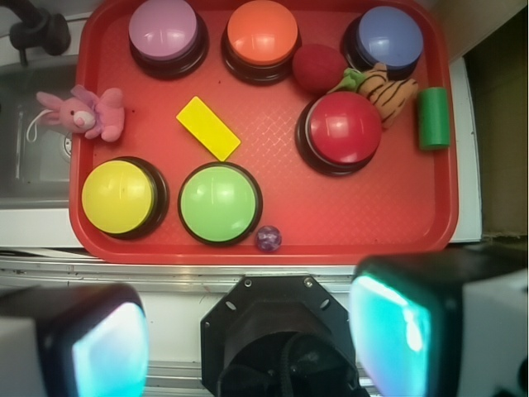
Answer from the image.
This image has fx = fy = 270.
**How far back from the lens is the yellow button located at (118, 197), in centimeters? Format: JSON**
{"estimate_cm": 25.5}

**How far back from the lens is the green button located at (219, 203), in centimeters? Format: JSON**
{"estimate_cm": 25.3}

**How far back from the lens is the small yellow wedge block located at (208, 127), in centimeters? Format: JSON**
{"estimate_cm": 27.6}

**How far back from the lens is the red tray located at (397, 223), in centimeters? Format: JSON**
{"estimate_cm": 28.7}

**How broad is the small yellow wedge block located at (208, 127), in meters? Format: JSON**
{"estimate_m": 0.031}

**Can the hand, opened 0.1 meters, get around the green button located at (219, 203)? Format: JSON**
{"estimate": true}

